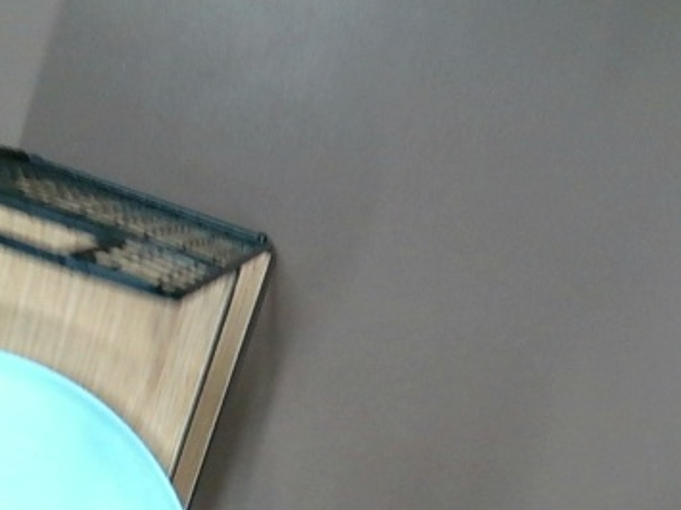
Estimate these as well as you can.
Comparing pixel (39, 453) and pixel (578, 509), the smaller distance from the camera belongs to pixel (39, 453).
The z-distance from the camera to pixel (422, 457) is 45 cm.
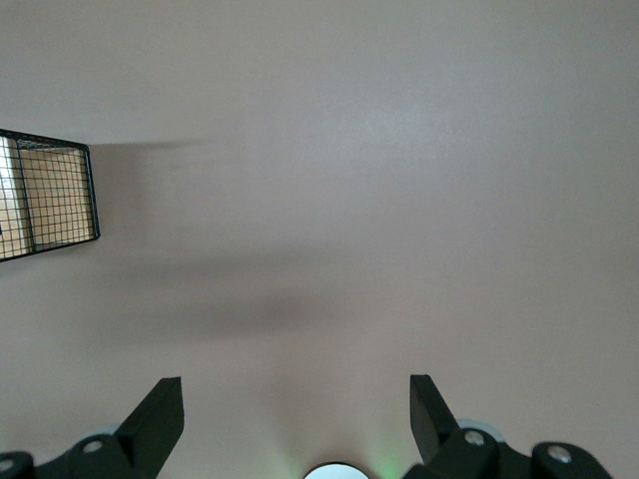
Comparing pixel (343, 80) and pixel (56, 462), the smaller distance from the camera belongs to pixel (56, 462).
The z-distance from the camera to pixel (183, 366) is 69 cm.
